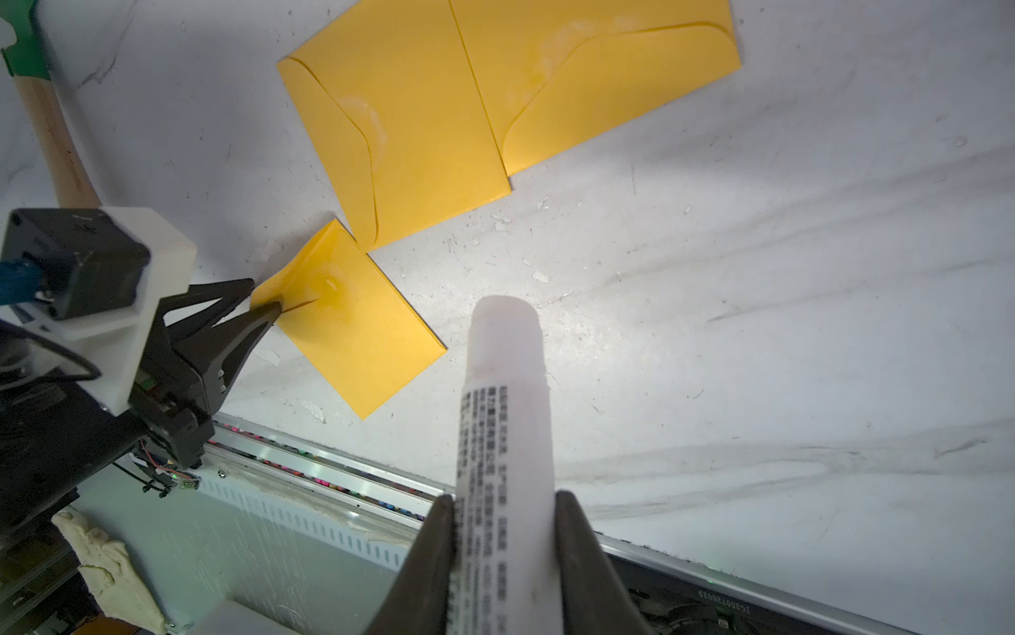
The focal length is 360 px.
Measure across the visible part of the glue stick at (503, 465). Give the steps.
Physical span: about 2.3 cm
Opposite edges: (457, 465), (552, 465)
Span in the image = 552 - 457 = 95 px
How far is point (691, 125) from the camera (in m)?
0.16
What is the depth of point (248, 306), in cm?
25.9
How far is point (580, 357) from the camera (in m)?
0.22
